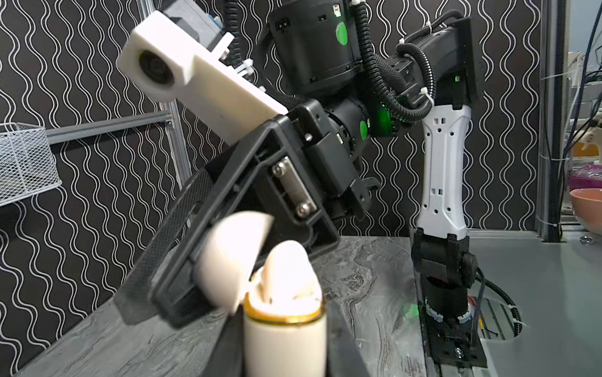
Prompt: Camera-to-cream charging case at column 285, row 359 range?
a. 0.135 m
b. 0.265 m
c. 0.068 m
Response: c. 0.068 m

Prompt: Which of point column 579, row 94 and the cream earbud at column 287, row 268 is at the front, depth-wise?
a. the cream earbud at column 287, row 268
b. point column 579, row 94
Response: a. the cream earbud at column 287, row 268

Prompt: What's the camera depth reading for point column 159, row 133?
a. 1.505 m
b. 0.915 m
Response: b. 0.915 m

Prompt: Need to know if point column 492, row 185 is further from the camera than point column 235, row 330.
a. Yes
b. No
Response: a. Yes

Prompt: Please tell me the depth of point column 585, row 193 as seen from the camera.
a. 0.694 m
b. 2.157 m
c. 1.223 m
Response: a. 0.694 m

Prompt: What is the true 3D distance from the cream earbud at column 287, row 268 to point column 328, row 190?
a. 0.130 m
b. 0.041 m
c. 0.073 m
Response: c. 0.073 m

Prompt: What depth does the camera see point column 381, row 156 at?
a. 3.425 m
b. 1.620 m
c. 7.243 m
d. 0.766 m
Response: d. 0.766 m

